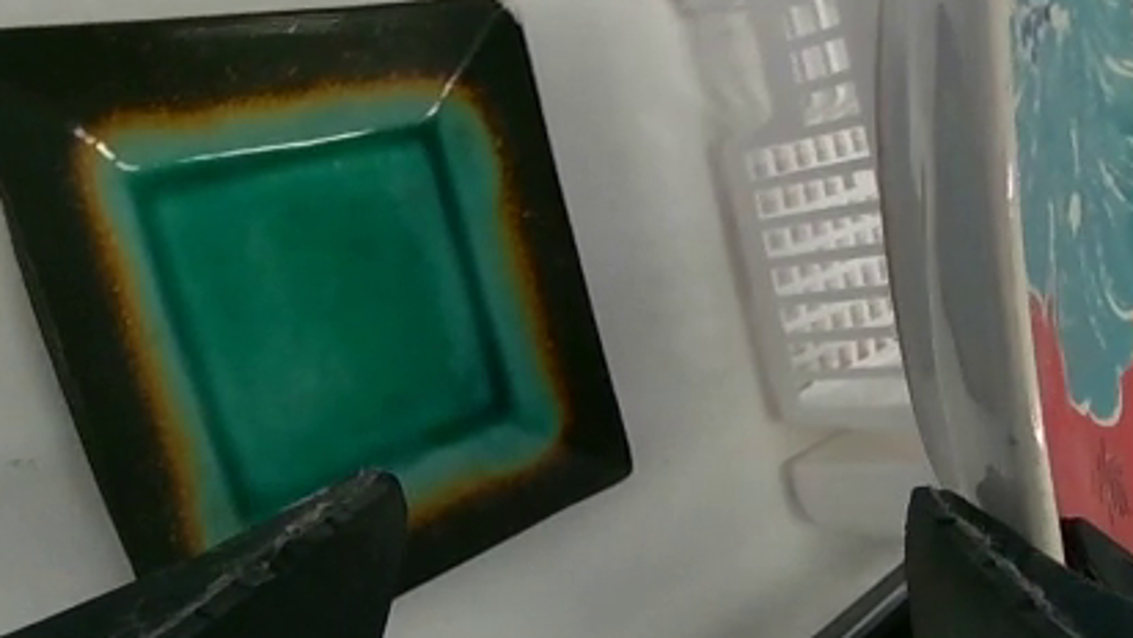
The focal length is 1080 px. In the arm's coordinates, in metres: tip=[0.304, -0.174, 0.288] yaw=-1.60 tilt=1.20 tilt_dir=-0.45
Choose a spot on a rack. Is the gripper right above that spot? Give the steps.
Rack: at (815, 180)
Where the gripper would land: (42, 512)
Error right in the picture ≈ 0.305 m
Error up in the picture ≈ 0.167 m
Picture right, in the arm's axes = (cos(yaw), sin(yaw)) = (cos(-1.60), sin(-1.60)) = (-0.029, -1.000)
Picture up, in the arm's axes = (-sin(yaw), cos(yaw)) = (1.000, -0.029)
Move = error right × picture right + error up × picture up = 0.305 × (-0.029, -1.000) + 0.167 × (1.000, -0.029) = (0.158, -0.310) m
Target = tip + move = (0.304, -0.174) + (0.158, -0.310) = (0.462, -0.484) m
Distance to move = √(0.158² + (-0.310)²) = 0.348 m
Lined up (within 0.02 m)? 0.348 ≥ 0.02, so no
